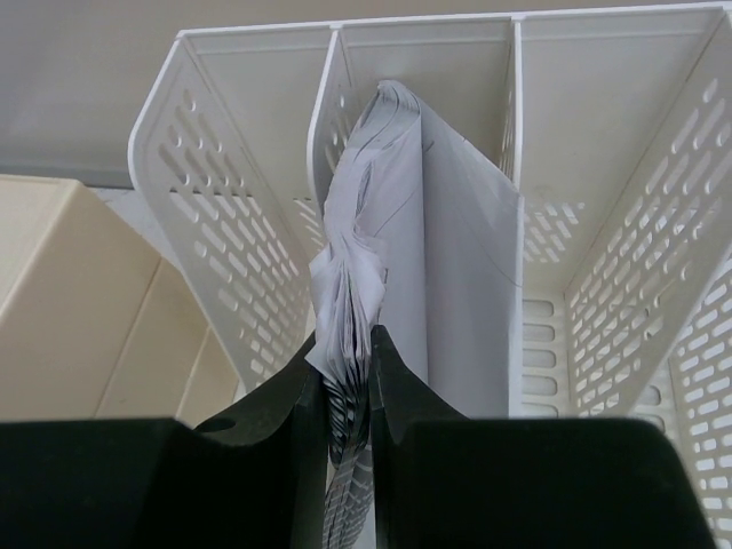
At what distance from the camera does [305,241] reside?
0.38m

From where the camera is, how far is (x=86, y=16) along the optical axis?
0.38 m

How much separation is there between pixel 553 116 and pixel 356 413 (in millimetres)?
187

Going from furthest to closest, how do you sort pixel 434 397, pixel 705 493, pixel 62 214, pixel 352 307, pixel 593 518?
pixel 705 493, pixel 62 214, pixel 352 307, pixel 434 397, pixel 593 518

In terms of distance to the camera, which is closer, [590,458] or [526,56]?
[590,458]

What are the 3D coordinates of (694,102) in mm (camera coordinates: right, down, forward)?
(140, -75, 192)

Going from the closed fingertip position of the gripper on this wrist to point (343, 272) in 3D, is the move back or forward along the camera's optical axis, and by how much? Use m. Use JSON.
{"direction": "back", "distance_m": 0.025}

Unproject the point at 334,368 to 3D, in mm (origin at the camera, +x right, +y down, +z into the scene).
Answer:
(-8, 22, 110)

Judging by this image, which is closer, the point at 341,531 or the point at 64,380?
the point at 341,531

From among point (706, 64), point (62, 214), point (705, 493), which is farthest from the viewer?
point (705, 493)

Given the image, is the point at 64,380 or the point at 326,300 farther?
the point at 64,380

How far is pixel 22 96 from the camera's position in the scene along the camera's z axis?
0.49 meters

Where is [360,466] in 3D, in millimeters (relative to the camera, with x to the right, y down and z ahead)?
(-2, 51, 121)

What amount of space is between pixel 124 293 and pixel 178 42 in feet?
0.46

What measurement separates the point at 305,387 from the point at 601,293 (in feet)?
0.93

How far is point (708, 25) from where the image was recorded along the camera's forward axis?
0.582 ft

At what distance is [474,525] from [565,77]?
220 millimetres

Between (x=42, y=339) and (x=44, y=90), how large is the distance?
1.278 ft

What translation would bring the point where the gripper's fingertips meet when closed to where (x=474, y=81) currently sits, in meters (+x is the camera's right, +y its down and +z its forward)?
(0.055, -0.111, 0.061)

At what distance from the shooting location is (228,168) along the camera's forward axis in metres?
0.27

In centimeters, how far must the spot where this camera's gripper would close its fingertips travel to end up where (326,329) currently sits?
3.5

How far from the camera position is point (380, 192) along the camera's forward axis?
0.16 m

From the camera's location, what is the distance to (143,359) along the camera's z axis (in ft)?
0.94

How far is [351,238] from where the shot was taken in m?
0.13

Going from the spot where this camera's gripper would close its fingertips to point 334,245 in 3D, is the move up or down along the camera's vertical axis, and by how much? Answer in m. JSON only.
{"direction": "up", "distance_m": 0.028}

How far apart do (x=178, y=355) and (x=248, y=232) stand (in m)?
0.10

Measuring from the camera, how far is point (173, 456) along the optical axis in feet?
0.12
